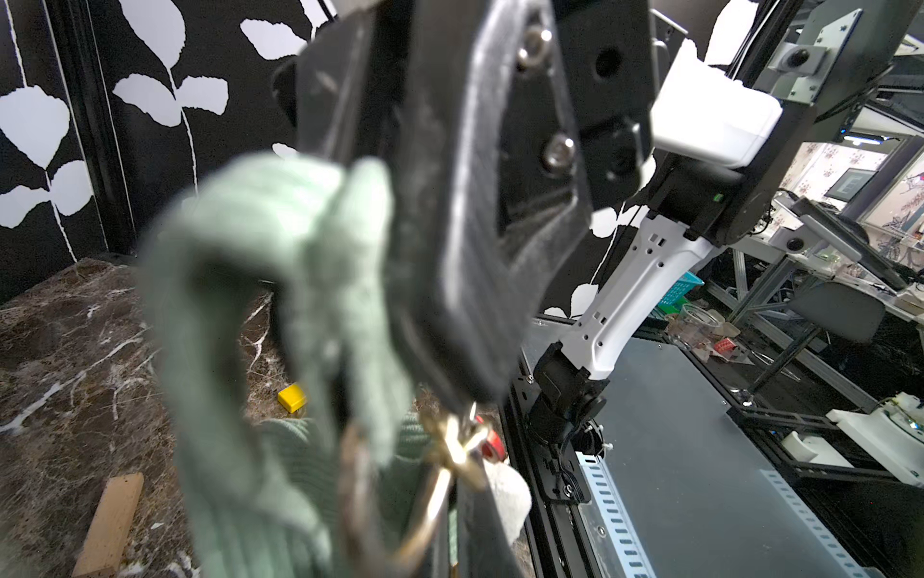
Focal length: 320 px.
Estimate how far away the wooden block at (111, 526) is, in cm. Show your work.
True size ≈ 3.3 cm
Opposite edges: (92, 519), (128, 533)
Size in the image = √((128 - 92)² + (533 - 519)²) = 39 px
Depth = focal length · true size / size in the image = 320 · 3.3 / 39 = 27.1 cm
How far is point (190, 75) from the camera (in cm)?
50.6
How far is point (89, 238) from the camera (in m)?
0.551
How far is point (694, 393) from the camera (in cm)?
69.9
